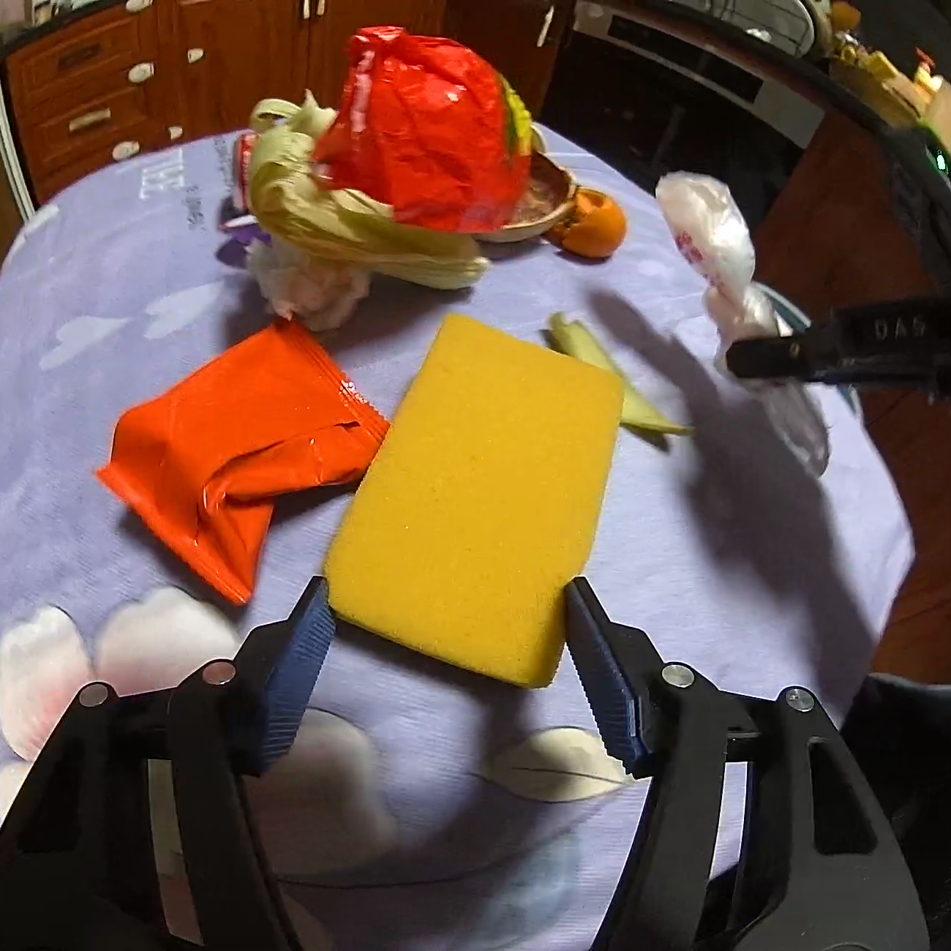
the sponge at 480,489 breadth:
7.1 centimetres
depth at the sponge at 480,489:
13.4 centimetres
